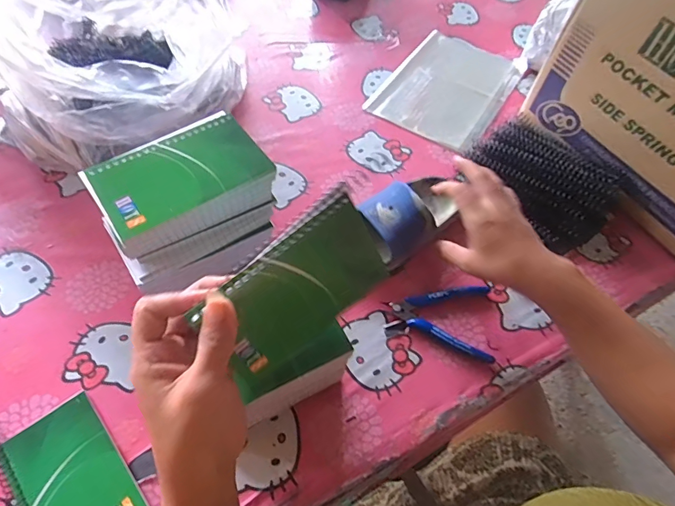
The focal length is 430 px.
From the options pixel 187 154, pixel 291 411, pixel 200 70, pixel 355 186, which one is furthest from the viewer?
pixel 355 186

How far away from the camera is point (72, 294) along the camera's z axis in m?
0.460

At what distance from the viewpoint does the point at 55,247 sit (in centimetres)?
48.9

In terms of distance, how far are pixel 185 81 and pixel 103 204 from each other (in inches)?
9.73

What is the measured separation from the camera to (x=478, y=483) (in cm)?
52.4

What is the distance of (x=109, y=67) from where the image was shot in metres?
0.446

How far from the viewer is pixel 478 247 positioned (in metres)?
0.426

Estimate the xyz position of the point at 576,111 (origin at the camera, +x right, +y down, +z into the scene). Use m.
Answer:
(0.312, -0.185, 0.567)

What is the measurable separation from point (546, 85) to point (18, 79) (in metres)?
0.647

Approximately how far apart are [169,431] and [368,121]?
0.519m

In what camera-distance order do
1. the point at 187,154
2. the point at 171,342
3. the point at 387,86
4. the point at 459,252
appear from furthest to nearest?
the point at 387,86 > the point at 459,252 > the point at 187,154 > the point at 171,342

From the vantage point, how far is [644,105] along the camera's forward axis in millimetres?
492

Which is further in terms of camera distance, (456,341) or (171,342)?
(456,341)

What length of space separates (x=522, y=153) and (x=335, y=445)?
1.367ft

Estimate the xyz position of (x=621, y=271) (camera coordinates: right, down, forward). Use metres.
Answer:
(0.335, 0.022, 0.515)

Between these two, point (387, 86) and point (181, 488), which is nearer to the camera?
point (181, 488)

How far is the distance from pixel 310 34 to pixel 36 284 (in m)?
0.588

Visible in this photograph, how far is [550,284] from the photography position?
40.1 cm

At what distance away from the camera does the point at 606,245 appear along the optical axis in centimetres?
53.6

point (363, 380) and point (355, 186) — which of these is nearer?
point (363, 380)

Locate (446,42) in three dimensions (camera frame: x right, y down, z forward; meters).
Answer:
(0.193, -0.375, 0.764)

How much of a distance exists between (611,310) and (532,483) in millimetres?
268

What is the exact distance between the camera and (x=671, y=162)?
48.8 cm
